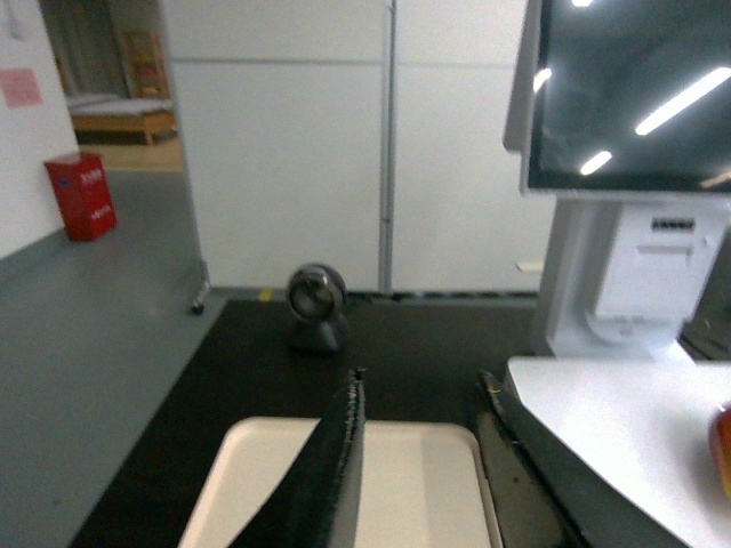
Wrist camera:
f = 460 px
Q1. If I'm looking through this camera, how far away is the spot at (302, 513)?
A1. ~0.064 m

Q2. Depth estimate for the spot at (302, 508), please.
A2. ~0.065 m

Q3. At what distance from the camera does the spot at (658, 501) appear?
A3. ~0.391 m

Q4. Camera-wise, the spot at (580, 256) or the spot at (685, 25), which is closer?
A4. the spot at (685, 25)

